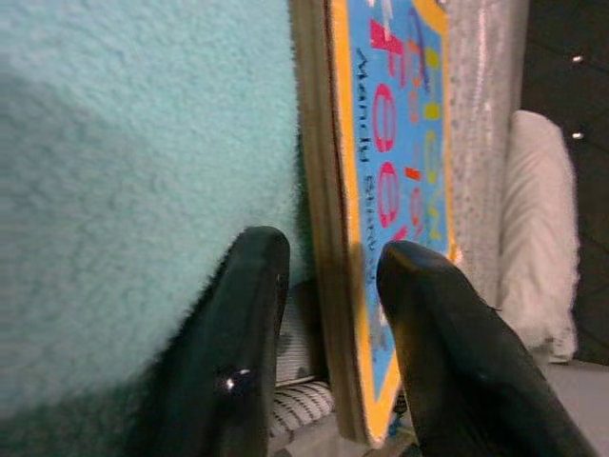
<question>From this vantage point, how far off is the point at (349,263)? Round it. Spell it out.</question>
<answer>Eleven centimetres.</answer>
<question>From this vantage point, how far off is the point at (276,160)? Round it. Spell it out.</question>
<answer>Ten centimetres.</answer>
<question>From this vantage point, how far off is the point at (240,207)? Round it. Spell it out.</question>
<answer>Nine centimetres.</answer>
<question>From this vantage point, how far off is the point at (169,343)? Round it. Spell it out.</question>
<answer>Seven centimetres.</answer>
